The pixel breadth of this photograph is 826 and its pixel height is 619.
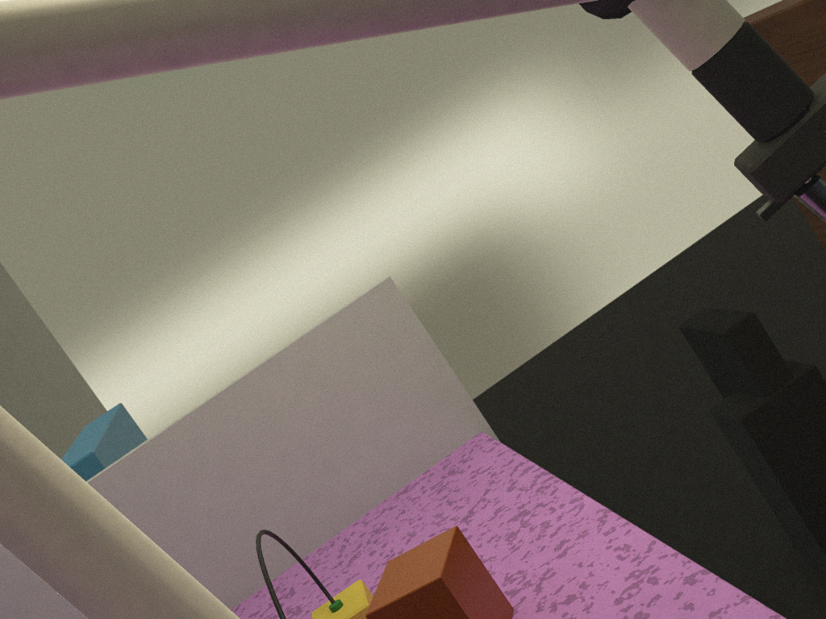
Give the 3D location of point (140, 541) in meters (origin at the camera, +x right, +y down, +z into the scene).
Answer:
(-0.116, 0.099, 0.483)

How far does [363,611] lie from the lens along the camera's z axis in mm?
952

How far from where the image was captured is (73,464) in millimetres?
2305

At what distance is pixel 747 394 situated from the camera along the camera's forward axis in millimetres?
2277

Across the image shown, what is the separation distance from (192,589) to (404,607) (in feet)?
1.060

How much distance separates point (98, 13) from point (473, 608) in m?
0.487

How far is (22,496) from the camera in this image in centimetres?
45.9

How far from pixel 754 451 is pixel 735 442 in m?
0.076

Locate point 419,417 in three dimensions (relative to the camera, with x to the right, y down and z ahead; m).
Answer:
(0.008, 0.126, 1.330)

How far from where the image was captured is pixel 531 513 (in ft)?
3.334

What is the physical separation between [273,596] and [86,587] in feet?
0.983

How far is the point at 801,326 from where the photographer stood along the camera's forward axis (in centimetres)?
361.4

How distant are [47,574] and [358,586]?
56.1cm

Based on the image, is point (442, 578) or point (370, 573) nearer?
point (442, 578)

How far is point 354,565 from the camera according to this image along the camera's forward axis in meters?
1.180

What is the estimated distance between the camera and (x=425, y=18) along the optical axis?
57.2cm

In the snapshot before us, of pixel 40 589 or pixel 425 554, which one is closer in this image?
pixel 425 554

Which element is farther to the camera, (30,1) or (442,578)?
(442,578)

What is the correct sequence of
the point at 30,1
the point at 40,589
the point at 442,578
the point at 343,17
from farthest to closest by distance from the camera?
the point at 40,589 > the point at 442,578 > the point at 343,17 > the point at 30,1

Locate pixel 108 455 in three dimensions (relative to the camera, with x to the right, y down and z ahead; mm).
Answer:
(-654, 314, 2435)

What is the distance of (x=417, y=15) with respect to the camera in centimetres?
56.8

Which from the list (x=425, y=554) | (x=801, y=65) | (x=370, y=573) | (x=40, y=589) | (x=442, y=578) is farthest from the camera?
(x=801, y=65)

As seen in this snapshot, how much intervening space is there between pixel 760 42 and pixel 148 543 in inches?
16.68
